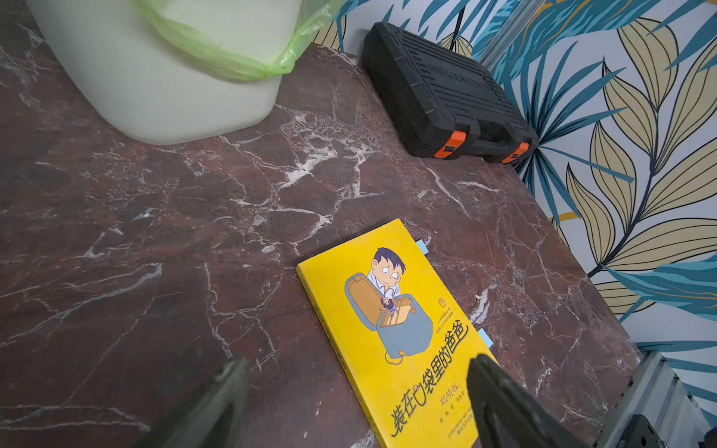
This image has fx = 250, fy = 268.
Determine if the end effector, advanced 5.8 centimeters along its pointing direction, would still be short of the book. Answer in JSON.

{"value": true}

What side-to-side motion aligns the claw with the book? (in centimeters) Answer in JSON. Count right as positive.

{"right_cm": 4.7}

